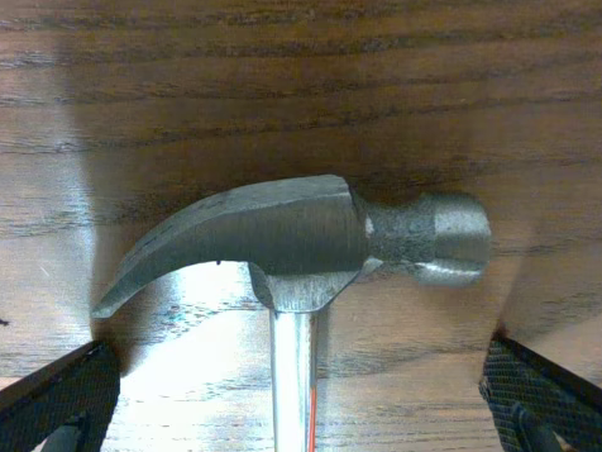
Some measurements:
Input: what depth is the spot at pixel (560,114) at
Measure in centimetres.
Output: Looks like 7.1 cm.
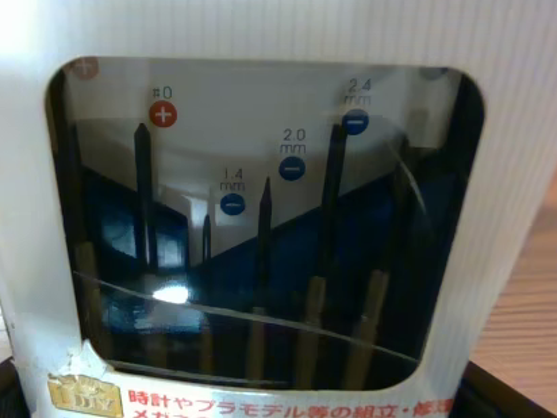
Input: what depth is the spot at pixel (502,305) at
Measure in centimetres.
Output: Looks like 17.6 cm.
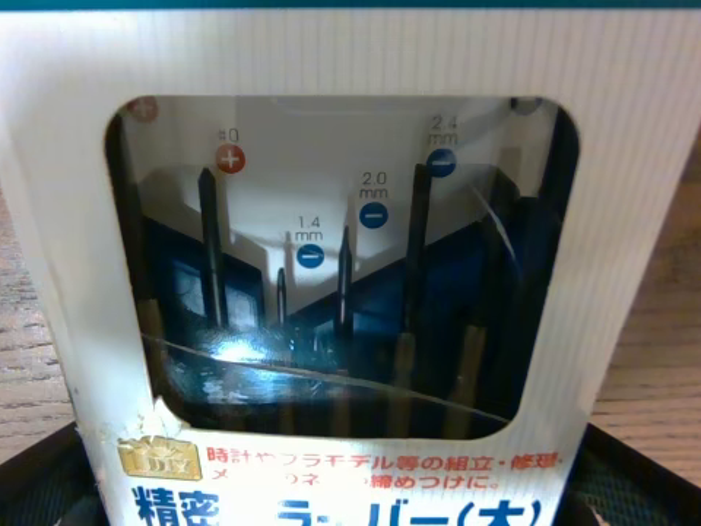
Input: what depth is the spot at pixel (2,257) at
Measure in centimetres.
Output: Looks like 7.5 cm.
